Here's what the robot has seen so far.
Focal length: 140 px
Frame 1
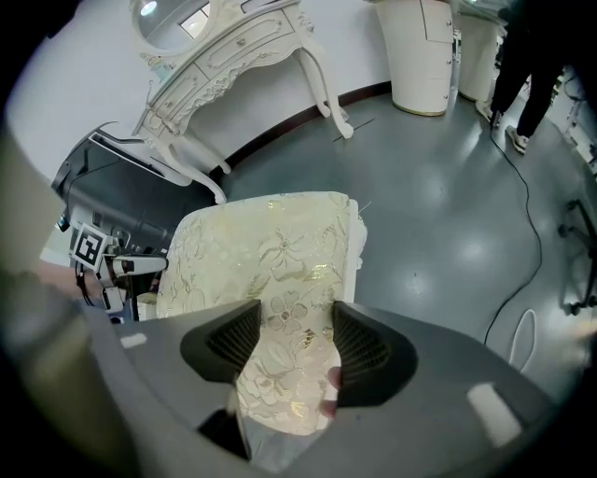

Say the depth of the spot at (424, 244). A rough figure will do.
39 centimeters.

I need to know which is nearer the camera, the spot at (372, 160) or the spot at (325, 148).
The spot at (372, 160).

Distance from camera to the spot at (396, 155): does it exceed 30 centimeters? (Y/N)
Y.

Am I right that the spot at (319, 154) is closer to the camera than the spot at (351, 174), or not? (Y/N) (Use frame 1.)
N.

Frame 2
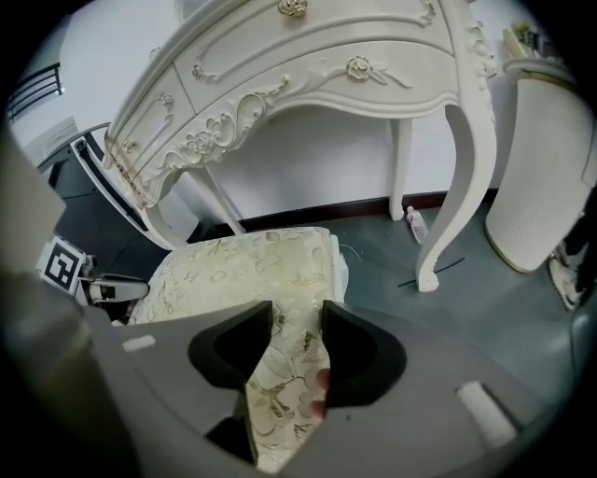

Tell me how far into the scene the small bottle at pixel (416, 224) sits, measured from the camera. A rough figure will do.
56 centimeters.

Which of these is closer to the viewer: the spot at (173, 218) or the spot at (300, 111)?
The spot at (300, 111).

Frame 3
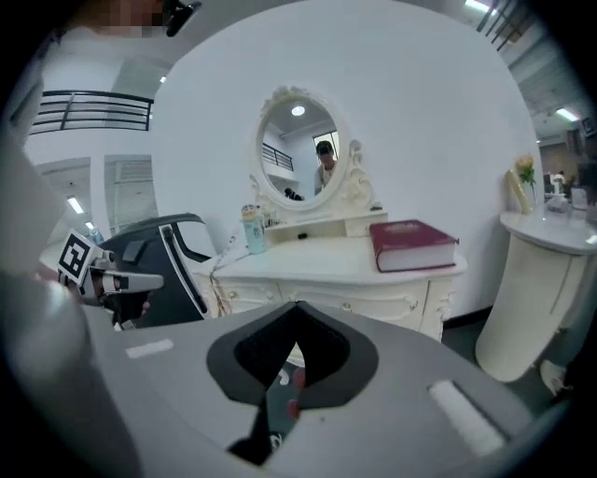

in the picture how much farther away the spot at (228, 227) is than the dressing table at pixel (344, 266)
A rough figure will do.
59 centimeters.

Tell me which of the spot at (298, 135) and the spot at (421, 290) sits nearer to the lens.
The spot at (421, 290).

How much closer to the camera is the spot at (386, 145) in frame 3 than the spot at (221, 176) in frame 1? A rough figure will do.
69 centimeters.

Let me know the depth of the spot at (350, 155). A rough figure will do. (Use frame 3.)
57 centimeters.

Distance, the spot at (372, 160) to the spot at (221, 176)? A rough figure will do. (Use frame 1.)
127 centimeters.

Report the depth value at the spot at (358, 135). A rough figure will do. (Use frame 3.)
53 centimeters.

